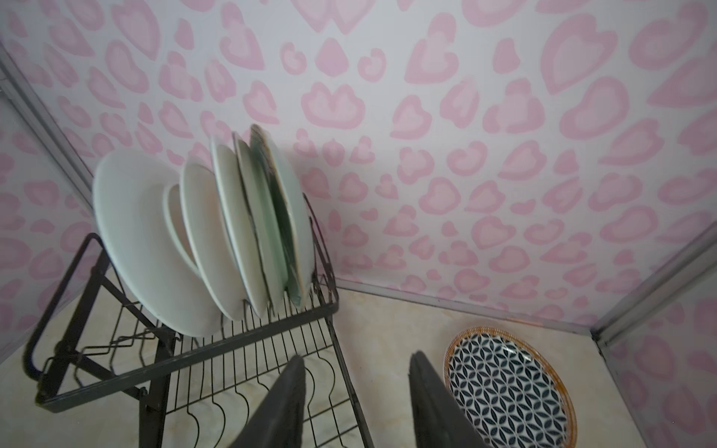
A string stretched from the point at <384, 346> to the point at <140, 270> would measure 42.4 cm.
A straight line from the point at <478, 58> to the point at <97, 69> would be 61.4 cm long.
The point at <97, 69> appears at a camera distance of 43.0 cm.
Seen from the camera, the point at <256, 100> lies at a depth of 41.3 cm.
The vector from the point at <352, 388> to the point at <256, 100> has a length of 45.5 cm.
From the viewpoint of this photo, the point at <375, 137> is 40.8 cm away.
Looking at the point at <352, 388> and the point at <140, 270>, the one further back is the point at <352, 388>.
